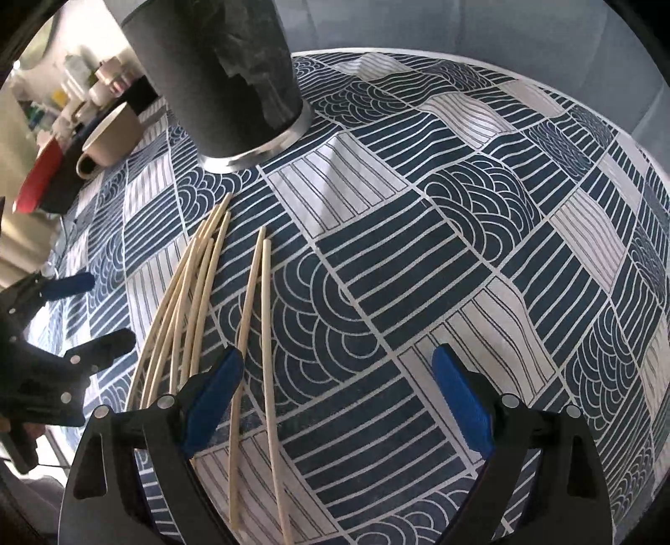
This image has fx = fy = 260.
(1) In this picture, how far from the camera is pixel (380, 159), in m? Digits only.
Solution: 0.167
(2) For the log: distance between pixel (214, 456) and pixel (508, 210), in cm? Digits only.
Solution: 23.7
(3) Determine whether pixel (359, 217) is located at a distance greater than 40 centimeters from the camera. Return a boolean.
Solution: False
